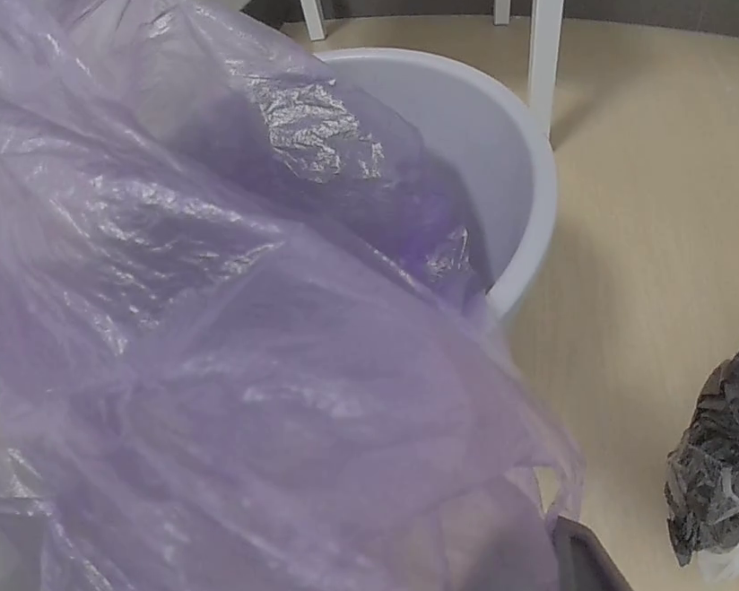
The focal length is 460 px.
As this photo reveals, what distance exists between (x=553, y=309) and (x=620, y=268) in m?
0.088

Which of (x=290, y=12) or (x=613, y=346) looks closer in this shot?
(x=613, y=346)

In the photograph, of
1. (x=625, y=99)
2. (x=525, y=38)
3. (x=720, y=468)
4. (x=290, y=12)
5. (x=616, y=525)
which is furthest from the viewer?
(x=290, y=12)

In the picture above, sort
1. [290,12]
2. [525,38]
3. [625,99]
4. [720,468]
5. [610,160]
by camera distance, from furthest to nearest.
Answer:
[290,12], [525,38], [625,99], [610,160], [720,468]

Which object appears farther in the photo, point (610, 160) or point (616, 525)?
point (610, 160)

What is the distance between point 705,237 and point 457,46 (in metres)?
0.511

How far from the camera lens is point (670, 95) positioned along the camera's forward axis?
551 mm

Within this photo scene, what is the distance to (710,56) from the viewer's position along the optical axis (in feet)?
1.948

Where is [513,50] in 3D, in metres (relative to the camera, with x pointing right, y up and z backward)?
(0.210, 0.399, -0.671)

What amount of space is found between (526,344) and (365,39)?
2.080 ft

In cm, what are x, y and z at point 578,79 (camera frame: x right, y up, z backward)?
(29.3, 32.9, -60.3)

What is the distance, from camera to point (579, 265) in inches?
16.95

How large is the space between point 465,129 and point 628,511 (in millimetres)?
301

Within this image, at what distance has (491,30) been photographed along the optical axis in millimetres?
718

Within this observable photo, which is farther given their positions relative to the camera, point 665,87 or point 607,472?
point 665,87

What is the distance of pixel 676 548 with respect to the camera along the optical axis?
225 mm

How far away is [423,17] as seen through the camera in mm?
776

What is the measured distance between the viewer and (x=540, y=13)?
0.377 meters

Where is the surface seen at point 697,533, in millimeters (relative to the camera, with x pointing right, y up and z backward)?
(190, -154, -218)

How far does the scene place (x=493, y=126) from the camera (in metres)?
0.228

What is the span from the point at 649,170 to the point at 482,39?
39.1 cm

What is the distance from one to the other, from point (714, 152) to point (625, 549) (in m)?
0.506

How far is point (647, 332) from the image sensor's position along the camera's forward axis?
0.374 m
